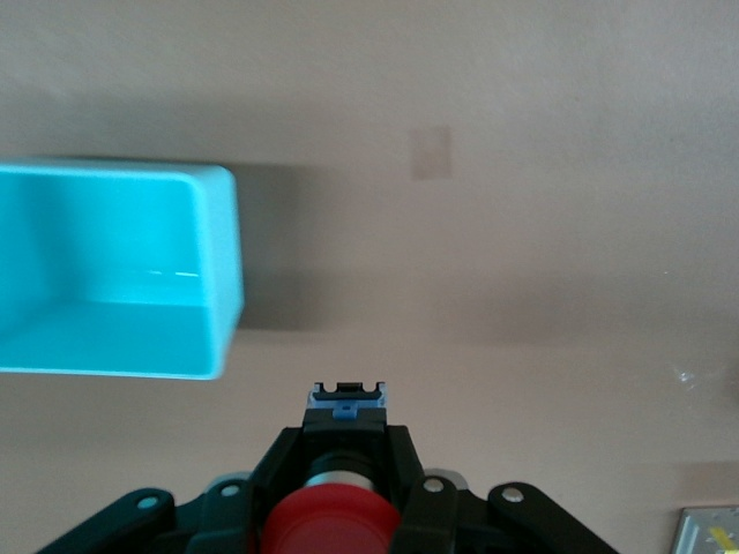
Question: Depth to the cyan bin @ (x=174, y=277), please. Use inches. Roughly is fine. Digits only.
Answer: 11

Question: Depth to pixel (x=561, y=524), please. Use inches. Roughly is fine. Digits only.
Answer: 4

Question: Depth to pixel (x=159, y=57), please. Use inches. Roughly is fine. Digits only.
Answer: 10

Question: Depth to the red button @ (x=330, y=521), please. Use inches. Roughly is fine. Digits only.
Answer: 4

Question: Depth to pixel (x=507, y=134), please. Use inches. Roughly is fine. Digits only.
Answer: 10

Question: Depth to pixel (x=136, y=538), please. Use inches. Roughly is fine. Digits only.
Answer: 4

